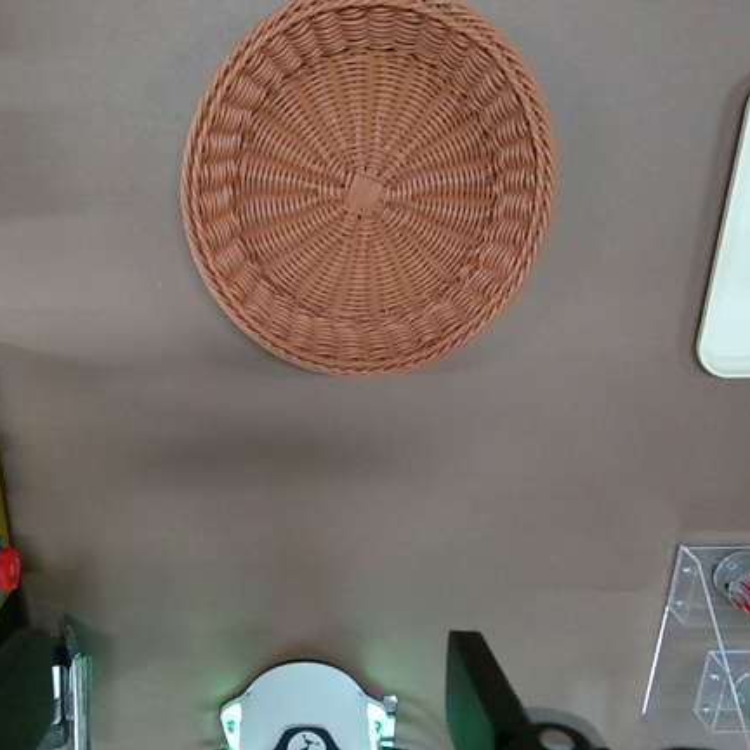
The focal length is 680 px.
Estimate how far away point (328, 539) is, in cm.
70.2
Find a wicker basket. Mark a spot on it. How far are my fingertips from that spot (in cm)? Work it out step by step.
Where the fingertips would meet: at (255, 641), depth: about 16.3 cm
Wicker basket: at (367, 186), depth: about 56.8 cm
Forward = object depth - fingertip depth = 56.8 - 16.3 = 40.5 cm
Right of the fingertips: about 6.5 cm
Down from the fingertips: about -25.5 cm
Total distance = sqrt(forward^2 + right^2 + down^2) = sqrt(40.5^2 + 6.5^2 + (-25.5)^2) = 48.3 cm
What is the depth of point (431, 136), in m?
0.554
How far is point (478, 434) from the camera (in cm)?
66.3
